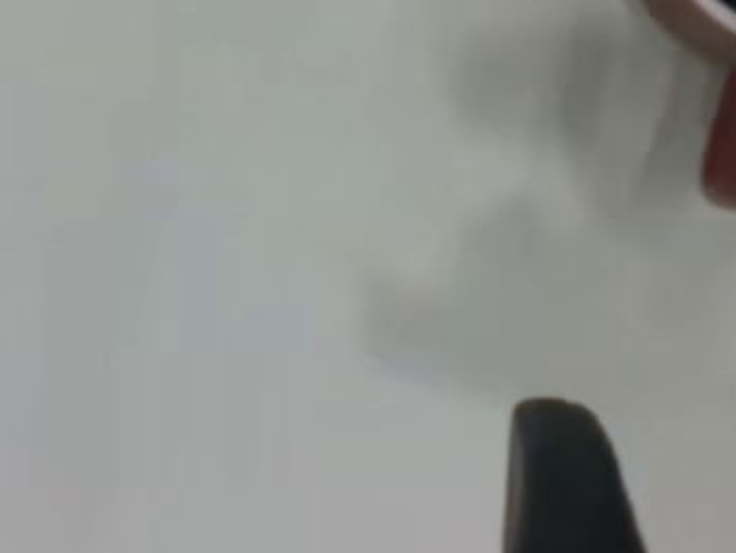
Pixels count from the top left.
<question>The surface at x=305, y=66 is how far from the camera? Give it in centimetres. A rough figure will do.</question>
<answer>Roughly 41 centimetres from the viewpoint.</answer>
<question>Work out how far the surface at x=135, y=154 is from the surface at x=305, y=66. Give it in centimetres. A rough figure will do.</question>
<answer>It comes to 7 centimetres.</answer>
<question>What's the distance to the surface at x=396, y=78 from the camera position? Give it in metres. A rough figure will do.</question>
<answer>The surface at x=396, y=78 sits about 0.40 metres away.</answer>
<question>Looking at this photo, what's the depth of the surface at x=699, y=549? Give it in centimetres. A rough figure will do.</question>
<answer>About 40 centimetres.</answer>
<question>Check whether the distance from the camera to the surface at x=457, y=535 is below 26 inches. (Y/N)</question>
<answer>Y</answer>
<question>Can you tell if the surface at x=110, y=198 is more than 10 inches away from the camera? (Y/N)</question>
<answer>Y</answer>
